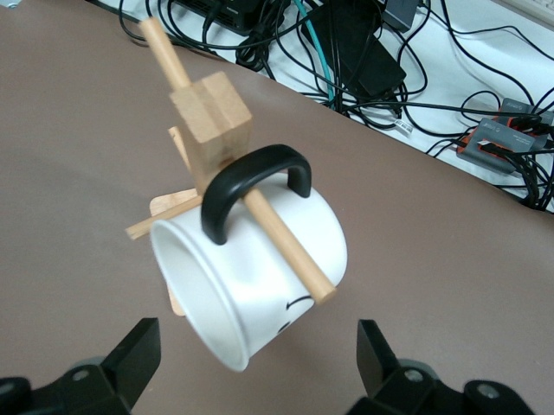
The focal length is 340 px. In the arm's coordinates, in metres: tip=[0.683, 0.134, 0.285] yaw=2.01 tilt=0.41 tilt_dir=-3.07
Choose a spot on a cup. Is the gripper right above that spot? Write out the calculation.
Cup: at (260, 281)
Spot straight below the gripper: (258, 337)
Error right in the image: about 0.000 m
Error up in the image: about 0.026 m
Image right, in the arm's axes = (cos(yaw), sin(yaw)) = (cos(2.01), sin(2.01)) = (-0.425, 0.905)
Image up, in the arm's axes = (-sin(yaw), cos(yaw)) = (-0.905, -0.425)
Move = error right * image right + error up * image up = 0.000 * (-0.425, 0.905) + 0.026 * (-0.905, -0.425) = (-0.024, -0.011) m
Goal = tip + move = (0.683, 0.134) + (-0.024, -0.011) = (0.659, 0.123) m
Distance to move = sqrt((-0.024)^2 + (-0.011)^2) = 0.026 m
Lined up (within 0.02 m)? 0.026 >= 0.02, so no
